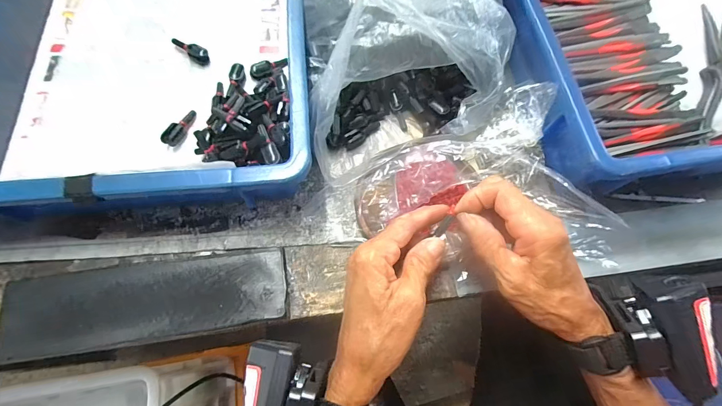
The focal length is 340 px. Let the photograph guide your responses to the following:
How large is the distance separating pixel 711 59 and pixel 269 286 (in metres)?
0.47

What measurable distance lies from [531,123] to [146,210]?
1.162ft

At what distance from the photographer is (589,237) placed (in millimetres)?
268

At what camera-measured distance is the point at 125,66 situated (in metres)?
0.34

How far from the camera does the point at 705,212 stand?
1.028 feet

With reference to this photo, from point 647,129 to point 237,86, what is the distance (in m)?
0.37

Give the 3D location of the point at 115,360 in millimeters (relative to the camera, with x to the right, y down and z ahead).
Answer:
(-583, 375, 796)

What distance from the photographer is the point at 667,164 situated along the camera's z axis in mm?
243

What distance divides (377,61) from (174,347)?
0.94m

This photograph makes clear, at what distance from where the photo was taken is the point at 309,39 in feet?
1.03

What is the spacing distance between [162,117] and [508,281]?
0.33 meters

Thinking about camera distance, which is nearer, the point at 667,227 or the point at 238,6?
the point at 667,227

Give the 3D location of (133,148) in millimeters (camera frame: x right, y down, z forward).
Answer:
(-206, -49, 303)

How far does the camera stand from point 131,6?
1.208 feet

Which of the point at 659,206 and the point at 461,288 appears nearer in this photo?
the point at 461,288

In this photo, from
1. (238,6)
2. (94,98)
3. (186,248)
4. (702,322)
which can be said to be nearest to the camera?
(702,322)

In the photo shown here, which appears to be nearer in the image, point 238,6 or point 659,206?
point 659,206

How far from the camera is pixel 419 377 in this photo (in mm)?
835

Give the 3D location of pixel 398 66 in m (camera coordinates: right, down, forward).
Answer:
(0.033, -0.124, 0.303)

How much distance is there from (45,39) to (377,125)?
13.95 inches

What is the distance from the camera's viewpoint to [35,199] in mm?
222

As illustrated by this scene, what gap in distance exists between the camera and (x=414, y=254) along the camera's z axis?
0.23 m

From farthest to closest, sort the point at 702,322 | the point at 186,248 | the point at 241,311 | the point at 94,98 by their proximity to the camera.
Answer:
the point at 94,98 → the point at 186,248 → the point at 241,311 → the point at 702,322
